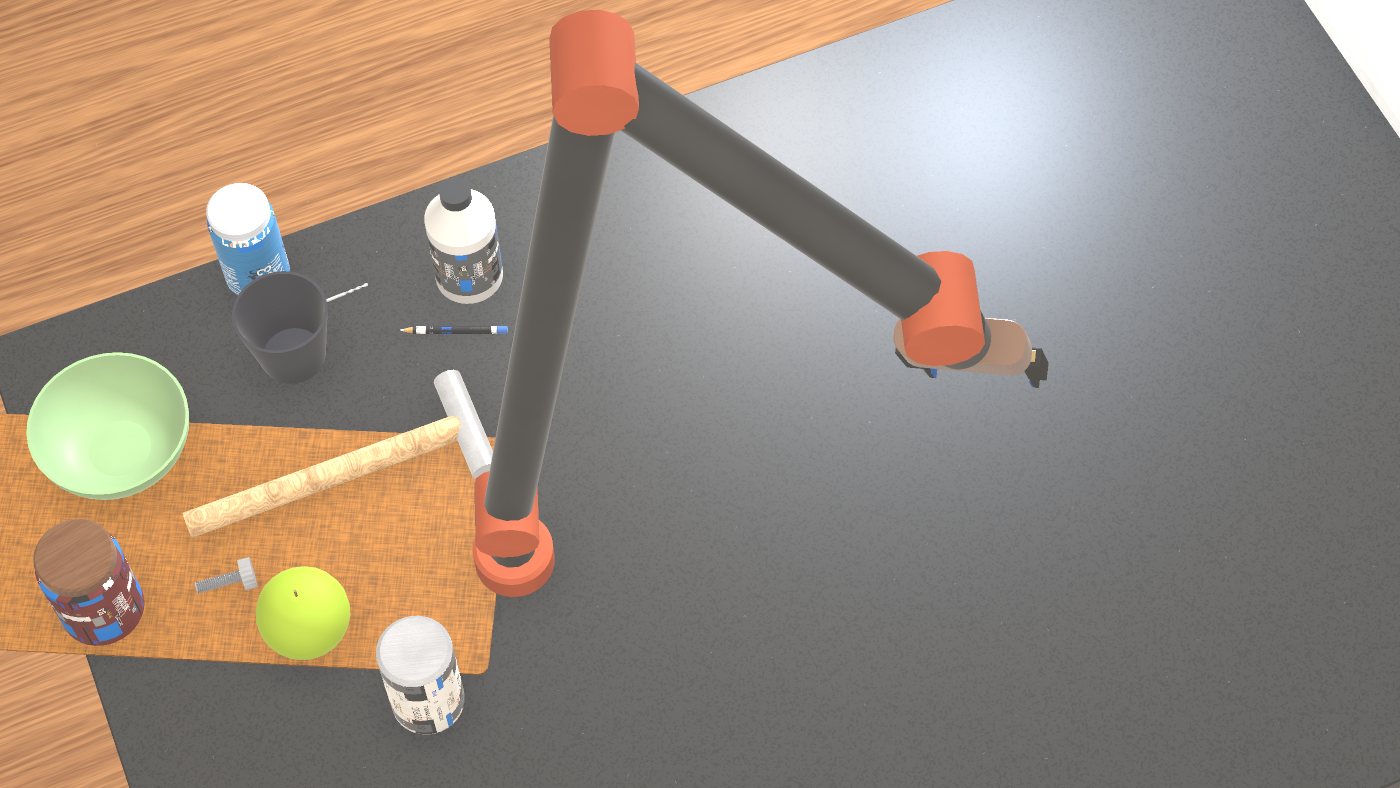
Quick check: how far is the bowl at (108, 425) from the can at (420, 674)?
0.46 m

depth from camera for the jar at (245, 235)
2.28 m

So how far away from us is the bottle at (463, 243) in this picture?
2.29 m

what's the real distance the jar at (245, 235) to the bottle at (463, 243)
0.21 m

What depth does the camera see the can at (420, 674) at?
2.05 m

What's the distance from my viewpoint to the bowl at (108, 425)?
2.31 m

